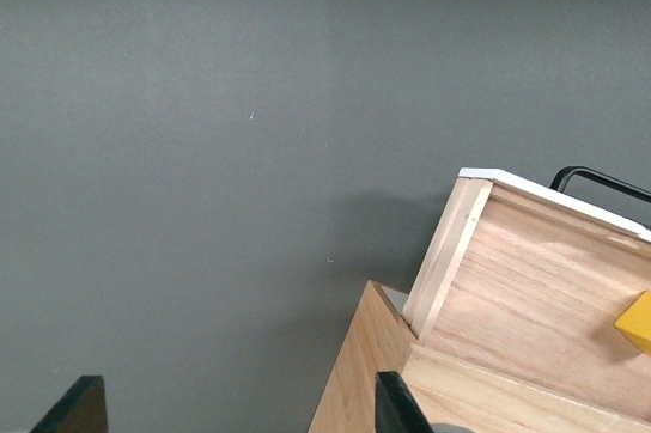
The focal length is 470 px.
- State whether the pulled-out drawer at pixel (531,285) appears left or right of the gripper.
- Right
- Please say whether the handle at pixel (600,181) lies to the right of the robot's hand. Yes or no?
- Yes
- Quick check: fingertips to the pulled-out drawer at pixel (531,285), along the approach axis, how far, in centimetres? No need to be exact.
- 32 centimetres
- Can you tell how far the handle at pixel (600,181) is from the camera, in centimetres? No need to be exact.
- 44 centimetres
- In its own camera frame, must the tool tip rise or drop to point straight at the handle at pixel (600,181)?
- Up
